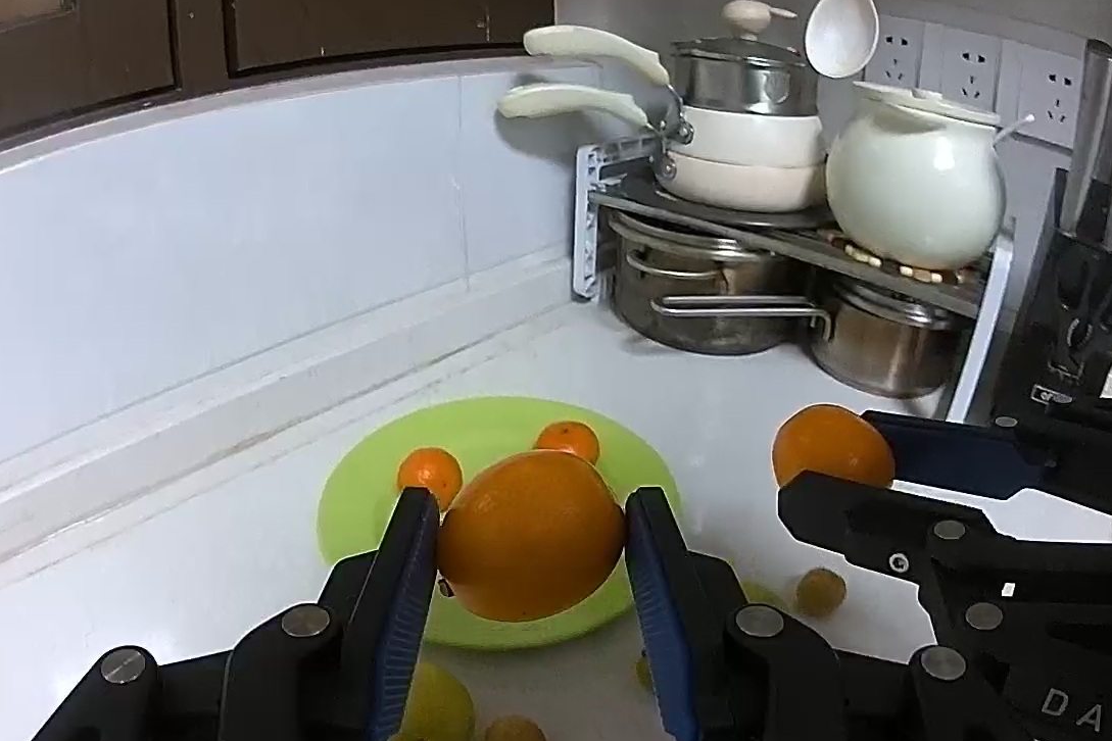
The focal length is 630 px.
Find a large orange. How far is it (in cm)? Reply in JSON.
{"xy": [535, 533], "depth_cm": 10.9}
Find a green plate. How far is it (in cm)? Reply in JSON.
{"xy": [478, 432], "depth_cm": 44.7}
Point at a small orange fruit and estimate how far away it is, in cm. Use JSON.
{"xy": [433, 468], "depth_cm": 36.9}
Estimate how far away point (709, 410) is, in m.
0.488
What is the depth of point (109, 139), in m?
0.312
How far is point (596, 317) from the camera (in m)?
0.638
